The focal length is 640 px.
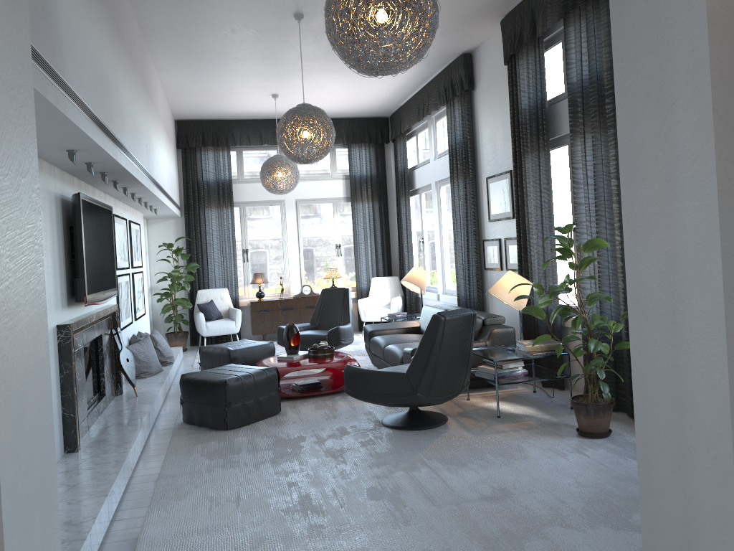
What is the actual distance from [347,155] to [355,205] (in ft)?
2.67

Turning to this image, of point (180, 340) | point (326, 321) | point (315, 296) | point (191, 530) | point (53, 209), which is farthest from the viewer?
point (315, 296)

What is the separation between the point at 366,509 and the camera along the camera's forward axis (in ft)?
9.93

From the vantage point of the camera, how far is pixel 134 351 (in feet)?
19.9

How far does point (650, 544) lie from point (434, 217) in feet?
23.0

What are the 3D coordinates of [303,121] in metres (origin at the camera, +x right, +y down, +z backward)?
(-0.52, -1.06, -5.25)

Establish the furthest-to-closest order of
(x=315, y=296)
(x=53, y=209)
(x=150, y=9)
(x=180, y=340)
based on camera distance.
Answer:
(x=315, y=296)
(x=180, y=340)
(x=150, y=9)
(x=53, y=209)

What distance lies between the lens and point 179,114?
29.3 feet

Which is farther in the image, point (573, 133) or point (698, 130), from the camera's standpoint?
point (573, 133)

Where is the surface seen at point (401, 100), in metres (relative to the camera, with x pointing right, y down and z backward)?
(0.48, -2.09, -8.91)

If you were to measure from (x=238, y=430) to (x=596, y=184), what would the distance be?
3.11 m

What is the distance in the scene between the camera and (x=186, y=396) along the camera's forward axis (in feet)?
15.9

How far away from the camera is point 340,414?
4849 millimetres

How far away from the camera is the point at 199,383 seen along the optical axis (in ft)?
15.6

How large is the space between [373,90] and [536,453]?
5627 mm

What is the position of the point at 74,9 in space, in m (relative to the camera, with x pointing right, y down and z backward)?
(-1.36, -1.11, -2.94)

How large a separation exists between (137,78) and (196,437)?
2.87m

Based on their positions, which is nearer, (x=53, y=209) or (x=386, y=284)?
(x=53, y=209)

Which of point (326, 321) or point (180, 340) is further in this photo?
point (180, 340)

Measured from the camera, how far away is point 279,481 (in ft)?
11.6

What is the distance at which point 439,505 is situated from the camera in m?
3.02

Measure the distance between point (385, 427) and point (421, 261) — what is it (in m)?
5.04

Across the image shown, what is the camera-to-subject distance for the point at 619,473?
3323 mm
